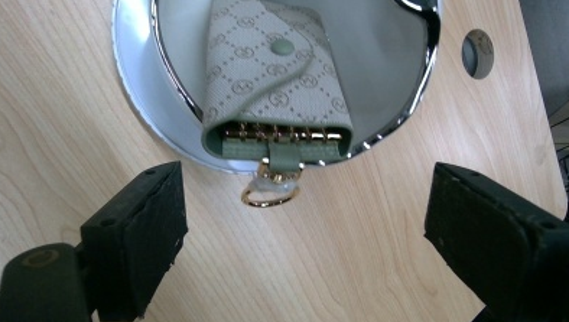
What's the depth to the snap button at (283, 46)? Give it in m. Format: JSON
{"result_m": 0.139}
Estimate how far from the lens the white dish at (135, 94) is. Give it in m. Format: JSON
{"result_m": 0.176}
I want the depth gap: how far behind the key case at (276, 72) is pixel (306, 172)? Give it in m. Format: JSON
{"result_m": 0.111}
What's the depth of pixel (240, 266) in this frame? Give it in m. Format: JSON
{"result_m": 0.223}
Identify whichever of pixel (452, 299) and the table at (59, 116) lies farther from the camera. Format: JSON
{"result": "pixel (452, 299)"}
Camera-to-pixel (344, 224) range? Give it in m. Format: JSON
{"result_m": 0.259}
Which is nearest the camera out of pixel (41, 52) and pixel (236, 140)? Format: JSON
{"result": "pixel (236, 140)"}
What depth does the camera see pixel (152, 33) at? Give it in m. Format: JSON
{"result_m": 0.179}
